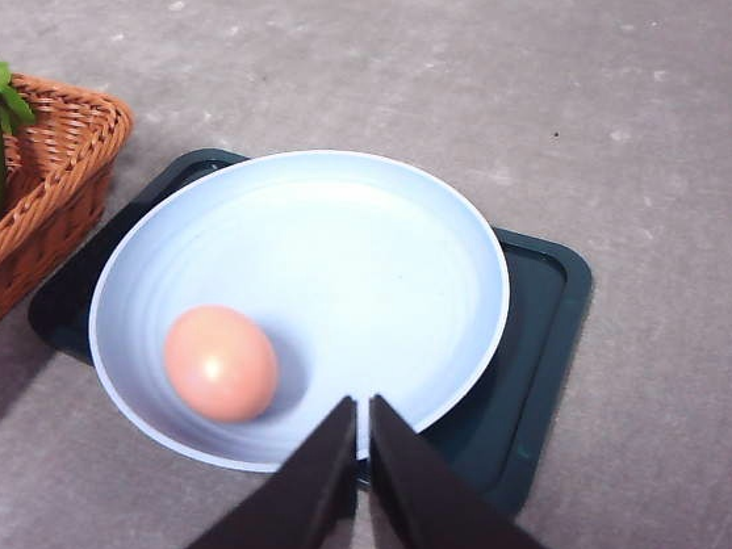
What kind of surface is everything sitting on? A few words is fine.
mottled grey, concrete-looking surface
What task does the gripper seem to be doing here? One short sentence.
It seems to be picking up or placing an egg on the plate.
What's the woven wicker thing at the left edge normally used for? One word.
storage
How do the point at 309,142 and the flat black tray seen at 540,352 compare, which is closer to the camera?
the flat black tray seen at 540,352
